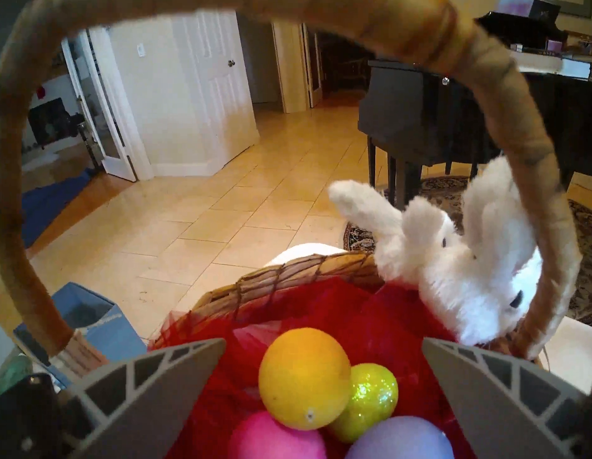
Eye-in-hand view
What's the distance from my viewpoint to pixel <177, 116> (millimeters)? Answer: I'd estimate 2765 millimeters.
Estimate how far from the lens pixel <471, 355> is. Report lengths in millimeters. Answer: Maybe 83 millimeters.
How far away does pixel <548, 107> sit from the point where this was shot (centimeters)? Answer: Somewhere near 72.9 centimeters.
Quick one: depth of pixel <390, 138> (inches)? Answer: Roughly 47.7 inches.
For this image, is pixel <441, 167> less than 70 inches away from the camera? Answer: no
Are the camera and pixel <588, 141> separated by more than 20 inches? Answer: yes
